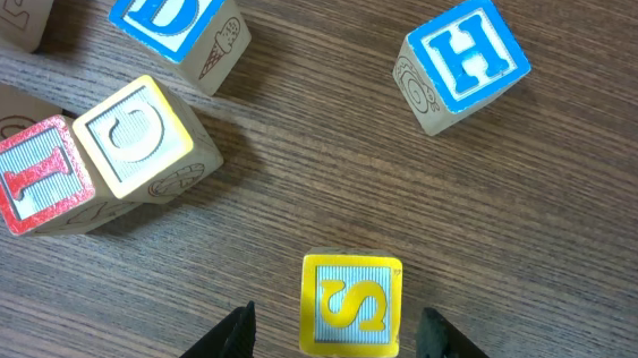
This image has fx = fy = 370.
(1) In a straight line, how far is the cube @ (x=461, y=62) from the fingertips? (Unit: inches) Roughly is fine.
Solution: 3 inches.
